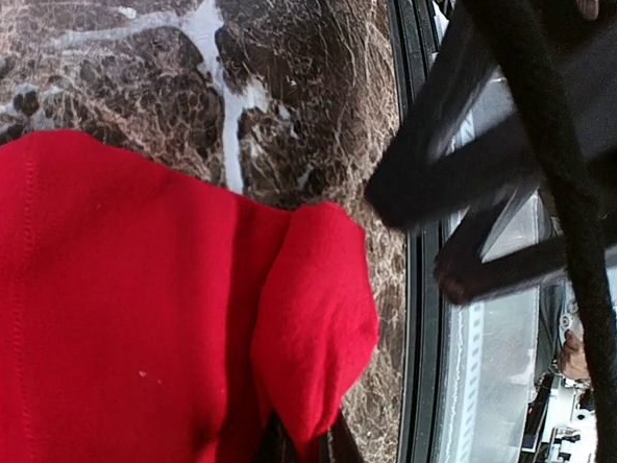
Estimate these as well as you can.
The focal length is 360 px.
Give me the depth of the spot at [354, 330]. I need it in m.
Roughly 0.088 m.
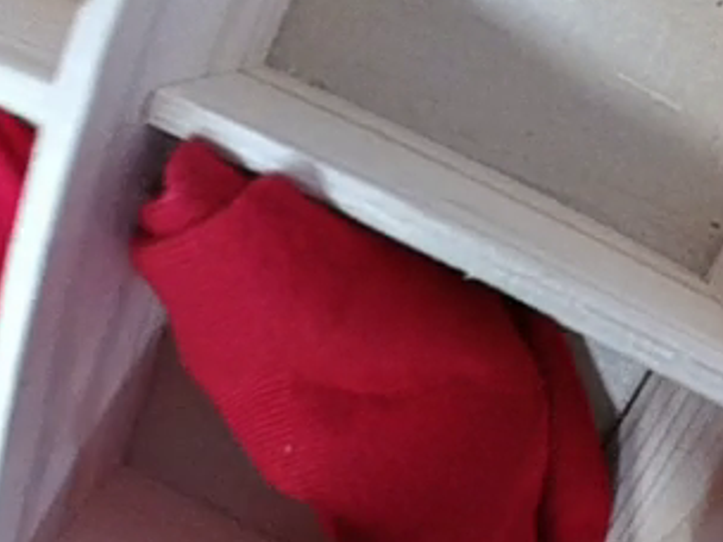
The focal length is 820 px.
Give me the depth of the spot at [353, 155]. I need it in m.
Roughly 0.087 m.
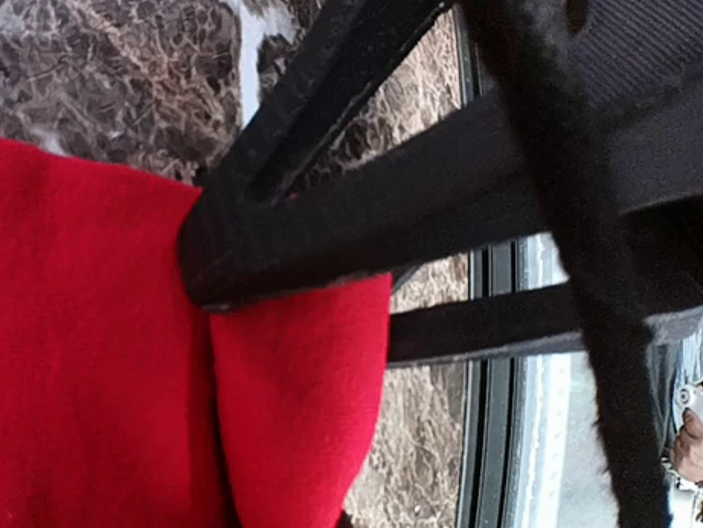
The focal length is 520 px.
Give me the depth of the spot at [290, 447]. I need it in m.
Roughly 0.073 m.
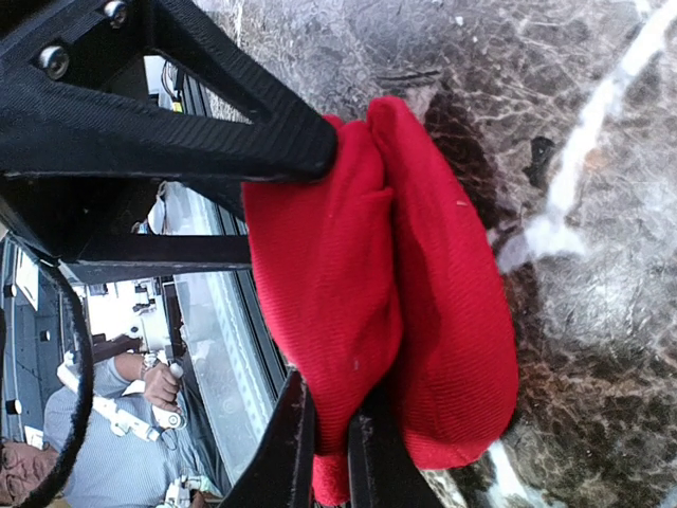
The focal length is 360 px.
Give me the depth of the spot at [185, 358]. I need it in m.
Roughly 0.898 m.
